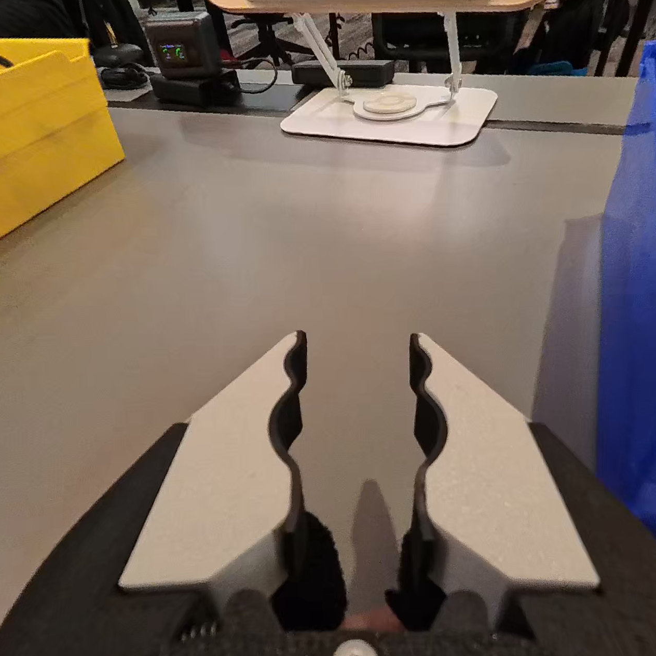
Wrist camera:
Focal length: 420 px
From the camera's viewpoint, is the surface at (607, 147) closer in than the surface at (29, 308)?
No.
Distance of the surface at (424, 298) from the lens? Tell me briefly.
Close to 0.277 metres.
How far away does the surface at (269, 128) sit from the point where this was shot? Tell me briefly.
Around 0.535 metres.
How far into the scene is the surface at (504, 369), counting from the camera? Answer in a sentence.
It's 0.224 metres away.
Identify whichever of the surface at (503, 142) and the surface at (82, 357) lies farther from the camera. Tell me briefly.
Looks like the surface at (503, 142).
What's the straight distance from the surface at (607, 147) over to the surface at (82, 357)? Tell me briefly.
About 0.476 metres apart.
Could you work out the distance between the surface at (504, 369) and the surface at (424, 298)? Tell me briefly.
roughly 0.075 metres
